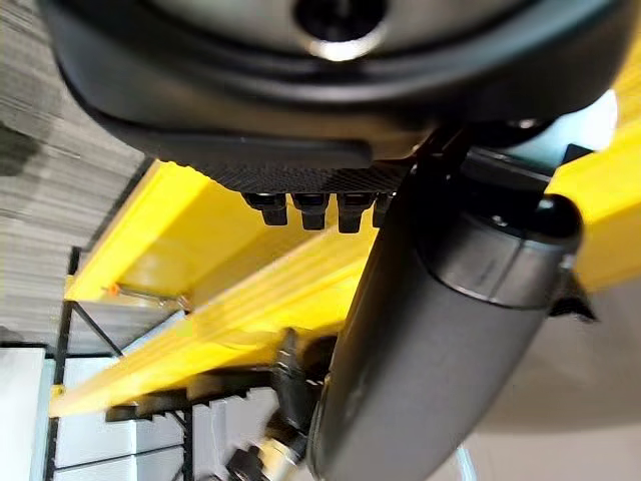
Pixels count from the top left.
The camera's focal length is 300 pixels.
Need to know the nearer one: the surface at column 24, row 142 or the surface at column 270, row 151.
the surface at column 270, row 151
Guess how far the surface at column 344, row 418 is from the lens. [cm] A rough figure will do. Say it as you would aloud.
nine centimetres
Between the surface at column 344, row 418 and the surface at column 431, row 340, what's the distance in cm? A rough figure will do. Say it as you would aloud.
four centimetres
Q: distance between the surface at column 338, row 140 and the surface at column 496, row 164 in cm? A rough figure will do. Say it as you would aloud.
three centimetres
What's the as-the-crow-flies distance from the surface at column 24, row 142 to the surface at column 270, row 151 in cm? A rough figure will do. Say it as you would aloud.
one hundred one centimetres
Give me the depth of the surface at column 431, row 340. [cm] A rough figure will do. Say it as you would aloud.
seven centimetres
